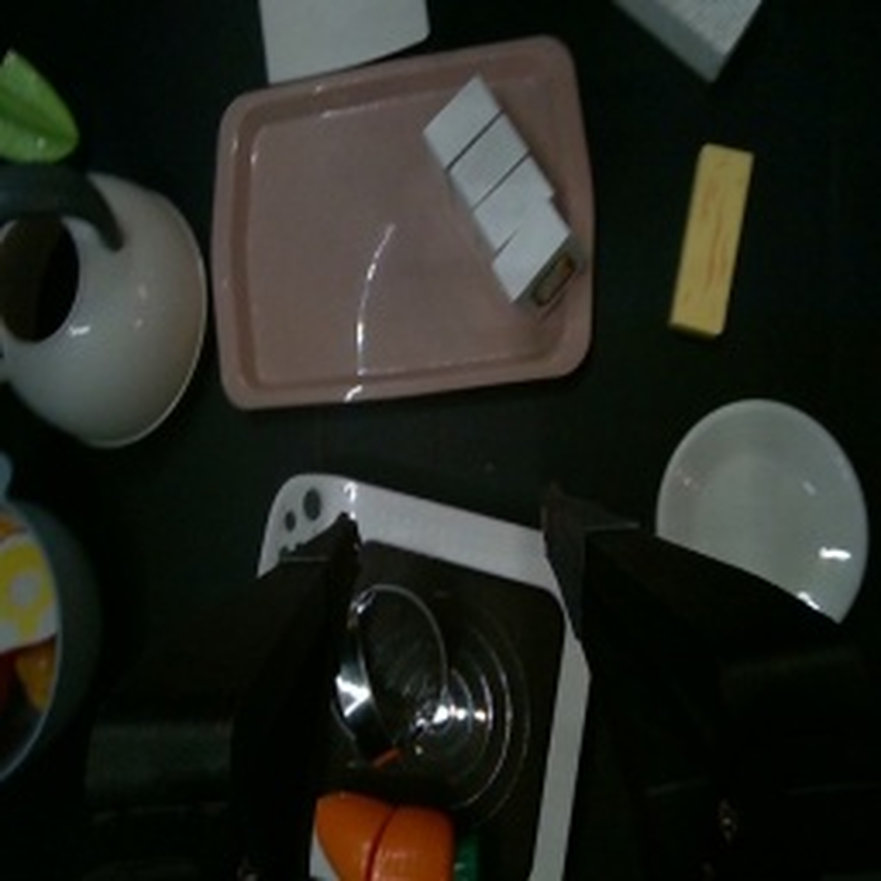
What is the length of the pink tray at (x=345, y=263) at its widest or tallest, whichever is longer? A rough figure will do. Tell me briefly.
Looks like 7 inches.
